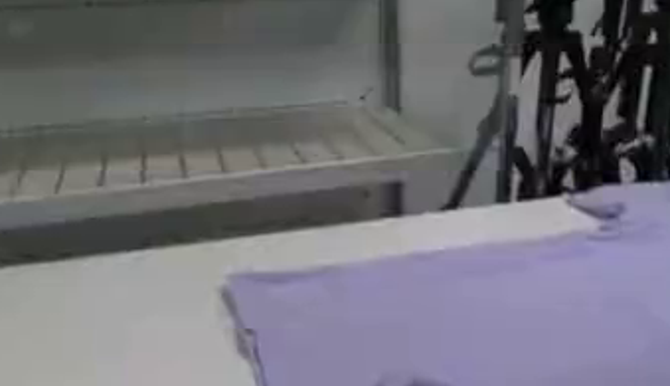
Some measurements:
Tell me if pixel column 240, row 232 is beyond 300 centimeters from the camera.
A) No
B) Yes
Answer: A) No
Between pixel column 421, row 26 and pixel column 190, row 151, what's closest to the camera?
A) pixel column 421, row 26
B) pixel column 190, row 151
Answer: B) pixel column 190, row 151
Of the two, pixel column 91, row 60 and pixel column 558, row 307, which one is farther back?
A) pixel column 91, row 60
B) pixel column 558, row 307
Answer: A) pixel column 91, row 60
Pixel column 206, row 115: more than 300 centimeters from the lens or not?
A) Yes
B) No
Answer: B) No
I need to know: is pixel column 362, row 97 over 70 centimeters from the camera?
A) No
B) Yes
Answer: B) Yes
